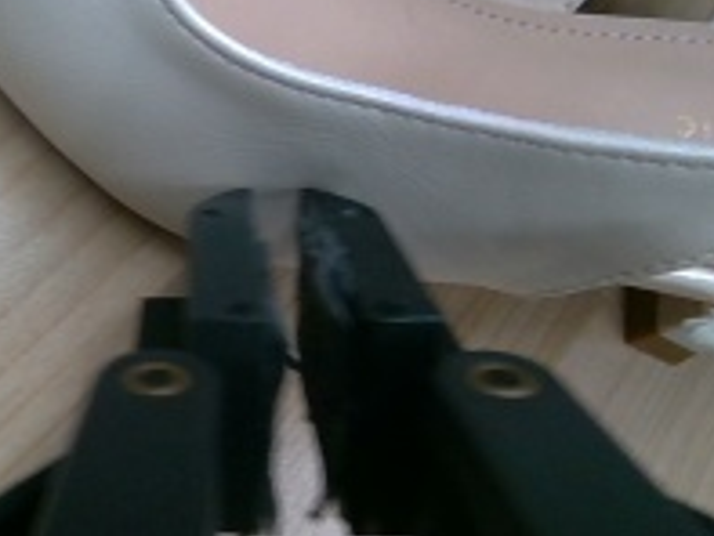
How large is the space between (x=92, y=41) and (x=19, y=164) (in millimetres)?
26

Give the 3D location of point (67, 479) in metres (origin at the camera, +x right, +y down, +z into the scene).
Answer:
(-0.022, 0.016, 0.057)

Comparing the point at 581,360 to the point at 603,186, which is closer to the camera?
the point at 603,186

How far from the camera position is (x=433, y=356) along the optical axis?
0.079 meters

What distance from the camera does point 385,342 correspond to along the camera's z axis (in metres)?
0.077

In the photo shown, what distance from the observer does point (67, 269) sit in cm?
11.0

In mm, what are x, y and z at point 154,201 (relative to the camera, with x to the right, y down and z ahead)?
(-29, -10, 110)

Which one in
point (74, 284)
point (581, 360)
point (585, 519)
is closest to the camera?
point (585, 519)

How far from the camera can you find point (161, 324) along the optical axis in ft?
0.284

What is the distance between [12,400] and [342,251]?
5.2cm

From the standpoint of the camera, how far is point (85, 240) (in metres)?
0.113

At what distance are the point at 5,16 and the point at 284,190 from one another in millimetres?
43

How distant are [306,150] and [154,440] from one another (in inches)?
1.63

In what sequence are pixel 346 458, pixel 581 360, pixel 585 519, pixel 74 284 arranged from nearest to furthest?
pixel 585 519
pixel 346 458
pixel 74 284
pixel 581 360

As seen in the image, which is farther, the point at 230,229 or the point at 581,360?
the point at 581,360

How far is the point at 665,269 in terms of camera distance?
11.5 cm

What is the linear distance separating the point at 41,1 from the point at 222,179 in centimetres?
3.2

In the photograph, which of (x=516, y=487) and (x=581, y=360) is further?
(x=581, y=360)

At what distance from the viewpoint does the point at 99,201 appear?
11.5 cm

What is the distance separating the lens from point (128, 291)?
4.53 inches

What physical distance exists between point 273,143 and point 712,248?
58mm

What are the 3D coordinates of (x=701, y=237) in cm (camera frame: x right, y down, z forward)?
(4.2, -0.4, 10.8)

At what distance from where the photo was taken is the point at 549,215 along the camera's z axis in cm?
10.6
